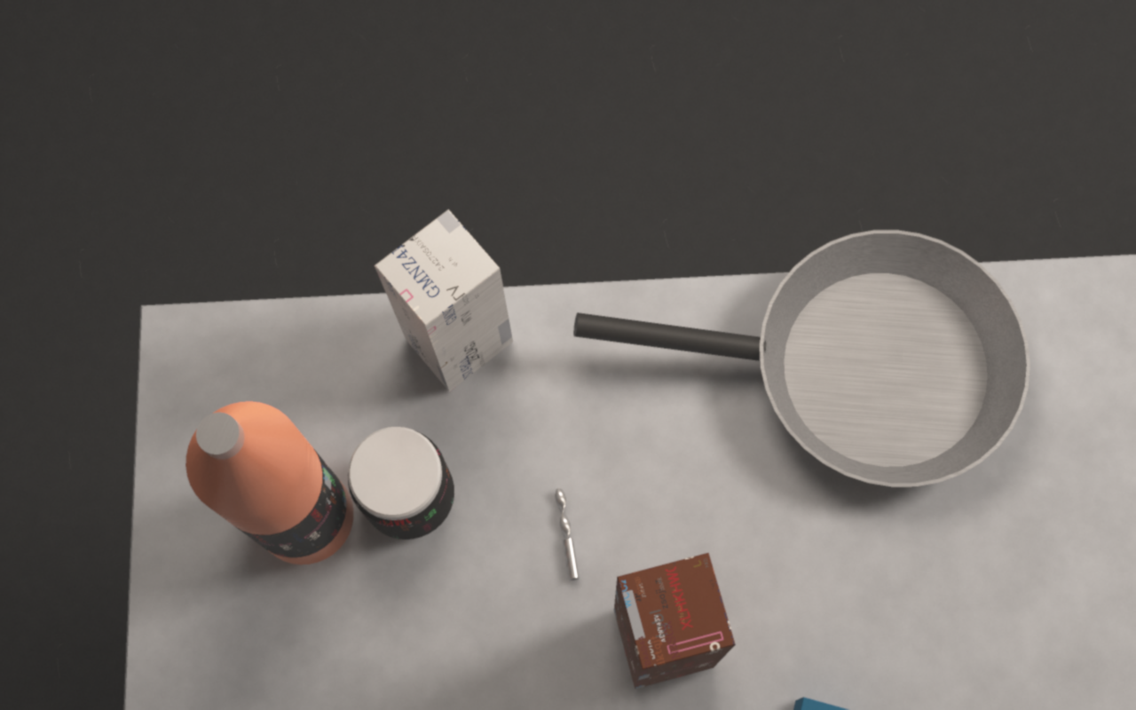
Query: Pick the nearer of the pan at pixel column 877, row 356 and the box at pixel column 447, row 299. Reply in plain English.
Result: That's the box.
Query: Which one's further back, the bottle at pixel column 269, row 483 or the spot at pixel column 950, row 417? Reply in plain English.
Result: The spot at pixel column 950, row 417 sits farther back.
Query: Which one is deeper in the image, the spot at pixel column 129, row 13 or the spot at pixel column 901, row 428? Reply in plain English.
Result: The spot at pixel column 129, row 13 is the farther one.
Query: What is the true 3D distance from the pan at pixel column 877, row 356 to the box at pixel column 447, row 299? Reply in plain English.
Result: Best guess: 0.42 m.
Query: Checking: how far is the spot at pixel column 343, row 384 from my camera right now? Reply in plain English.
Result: It's 1.32 m away.
